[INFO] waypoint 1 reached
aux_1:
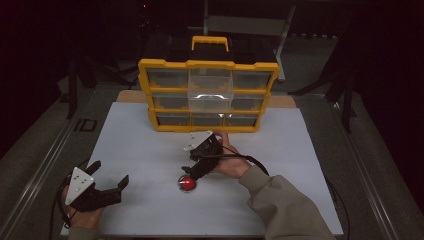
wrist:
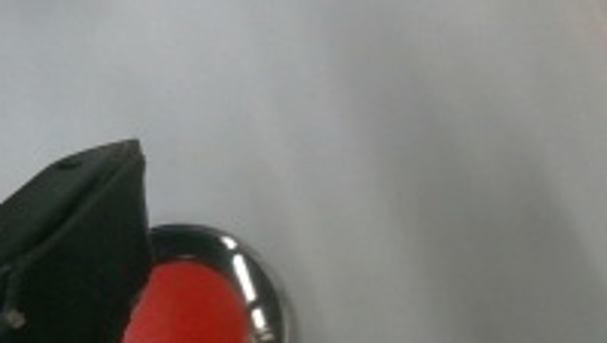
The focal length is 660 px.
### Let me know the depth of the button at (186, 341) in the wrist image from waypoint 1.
About 0.189 m.

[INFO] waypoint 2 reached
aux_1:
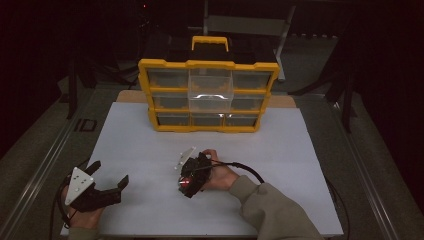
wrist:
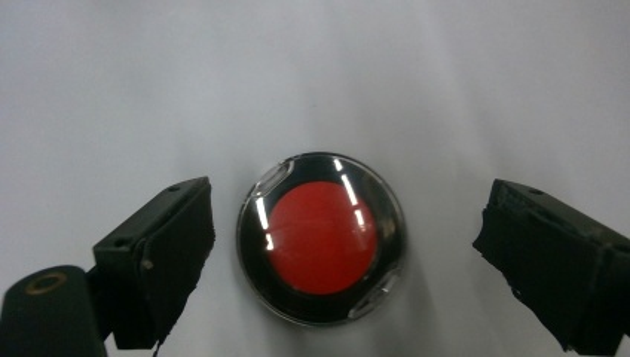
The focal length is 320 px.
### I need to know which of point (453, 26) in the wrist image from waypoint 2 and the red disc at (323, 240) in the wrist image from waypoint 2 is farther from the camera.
Point (453, 26) in the wrist image from waypoint 2.

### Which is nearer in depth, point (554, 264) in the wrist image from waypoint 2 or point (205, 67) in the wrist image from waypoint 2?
Point (554, 264) in the wrist image from waypoint 2.

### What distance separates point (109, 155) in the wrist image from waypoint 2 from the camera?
About 0.126 m.

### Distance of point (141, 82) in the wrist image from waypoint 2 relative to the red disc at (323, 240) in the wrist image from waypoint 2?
About 0.098 m.

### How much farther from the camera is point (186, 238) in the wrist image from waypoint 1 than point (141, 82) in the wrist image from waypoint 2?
0.068 m.

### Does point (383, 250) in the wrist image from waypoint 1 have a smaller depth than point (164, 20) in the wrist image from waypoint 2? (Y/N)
N.

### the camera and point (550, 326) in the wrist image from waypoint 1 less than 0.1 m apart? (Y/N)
N.

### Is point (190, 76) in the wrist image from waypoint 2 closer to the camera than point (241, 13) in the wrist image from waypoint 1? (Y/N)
Y.

